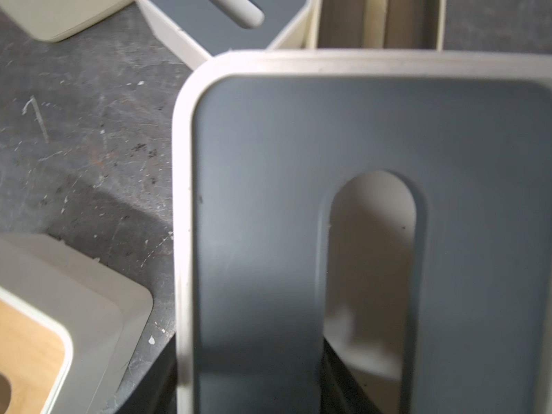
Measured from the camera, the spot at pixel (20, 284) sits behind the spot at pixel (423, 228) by 8.0 centimeters.
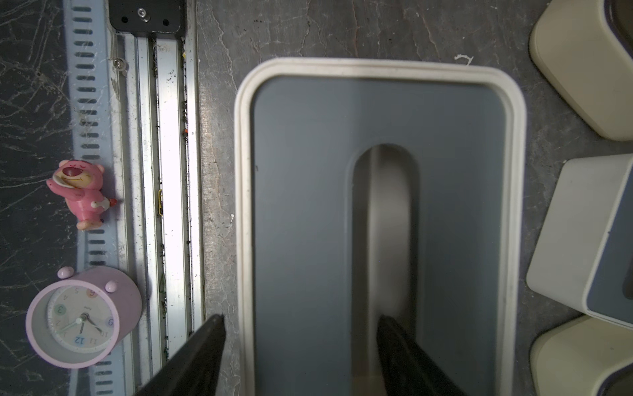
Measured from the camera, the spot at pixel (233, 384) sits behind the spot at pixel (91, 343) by 5.6 centimeters.
